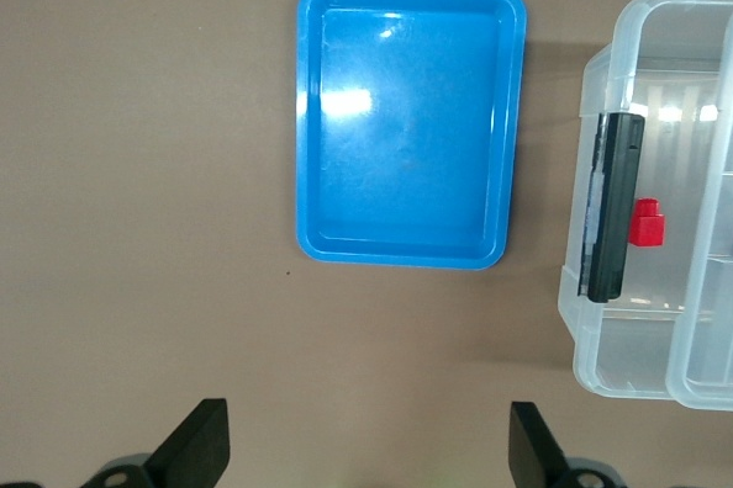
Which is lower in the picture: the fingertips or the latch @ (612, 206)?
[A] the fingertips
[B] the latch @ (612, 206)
A
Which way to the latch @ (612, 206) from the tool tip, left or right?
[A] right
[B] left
A
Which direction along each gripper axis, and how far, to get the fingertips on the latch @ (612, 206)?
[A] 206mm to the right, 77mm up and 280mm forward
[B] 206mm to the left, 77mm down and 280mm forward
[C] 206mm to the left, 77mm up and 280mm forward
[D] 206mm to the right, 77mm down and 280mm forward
A
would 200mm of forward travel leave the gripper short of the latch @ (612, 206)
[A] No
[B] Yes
B
